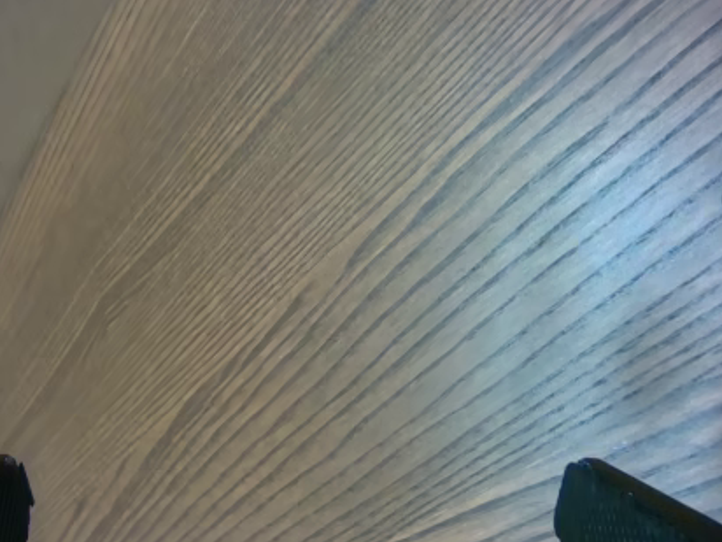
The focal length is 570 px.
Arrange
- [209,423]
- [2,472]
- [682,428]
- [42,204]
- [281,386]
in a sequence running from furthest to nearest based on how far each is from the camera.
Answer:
[42,204] → [209,423] → [281,386] → [682,428] → [2,472]

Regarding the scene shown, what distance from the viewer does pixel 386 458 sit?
26.1cm

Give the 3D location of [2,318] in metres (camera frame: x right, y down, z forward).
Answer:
(-0.316, 0.042, 0.466)

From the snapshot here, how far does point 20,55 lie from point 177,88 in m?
0.129

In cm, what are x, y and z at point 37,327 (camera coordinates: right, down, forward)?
(-26.2, 4.5, 43.1)

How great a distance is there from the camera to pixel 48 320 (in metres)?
0.422

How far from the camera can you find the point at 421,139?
0.249m

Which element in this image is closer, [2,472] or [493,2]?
[2,472]

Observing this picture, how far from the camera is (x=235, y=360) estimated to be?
311mm

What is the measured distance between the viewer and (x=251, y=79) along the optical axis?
0.302m

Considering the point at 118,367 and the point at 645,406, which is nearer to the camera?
the point at 645,406

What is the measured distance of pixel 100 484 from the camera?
38.6cm

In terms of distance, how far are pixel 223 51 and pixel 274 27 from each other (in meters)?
0.038

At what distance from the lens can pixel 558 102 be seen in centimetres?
22.0

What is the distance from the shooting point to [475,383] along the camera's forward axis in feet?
0.782

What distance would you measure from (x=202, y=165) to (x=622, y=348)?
9.18 inches

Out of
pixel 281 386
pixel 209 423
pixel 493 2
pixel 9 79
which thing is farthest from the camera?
pixel 9 79

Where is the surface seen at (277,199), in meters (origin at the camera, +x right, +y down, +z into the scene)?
(-0.044, -0.037, 0.293)

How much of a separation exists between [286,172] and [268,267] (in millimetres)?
50

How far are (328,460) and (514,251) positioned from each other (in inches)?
5.29

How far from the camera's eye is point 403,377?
10.06 inches

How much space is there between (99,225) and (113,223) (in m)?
0.017
